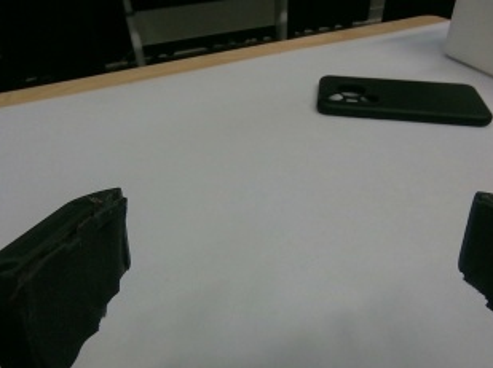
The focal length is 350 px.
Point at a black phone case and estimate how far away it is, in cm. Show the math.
Position in the image: (436, 102)
Opposite edges: (318, 94), (485, 106)
Apparent size = sqrt((485 - 318)^2 + (106 - 94)^2) = 167 px
True size: about 16.1 cm
Depth = focal length * true size / apparent size = 350 * 16.1 / 167 = 33.7 cm
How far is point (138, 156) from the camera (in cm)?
29.1
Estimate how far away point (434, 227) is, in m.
0.23
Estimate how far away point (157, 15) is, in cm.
155.1
